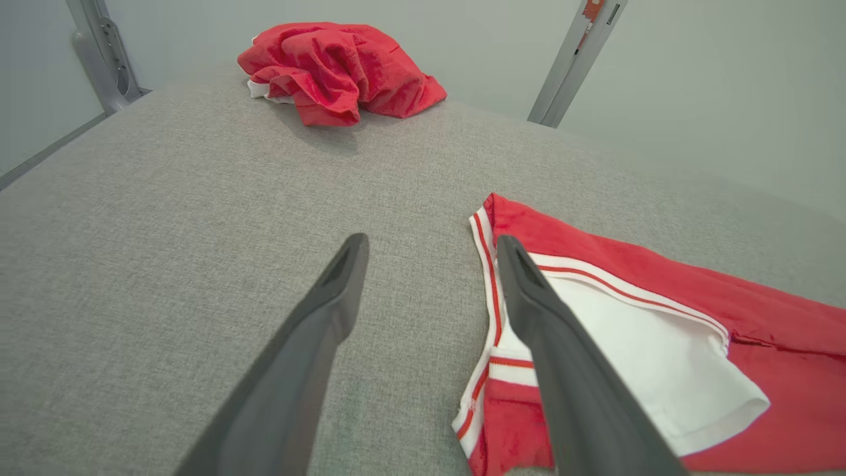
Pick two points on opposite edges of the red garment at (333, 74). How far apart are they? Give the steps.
Actual span ≈ 17.2 cm
Opposite edges: (249, 74), (424, 74)
Apparent span = 424 - 249 = 175 px
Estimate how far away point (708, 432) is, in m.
0.167
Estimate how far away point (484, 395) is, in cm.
16.2
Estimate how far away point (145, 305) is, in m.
0.172
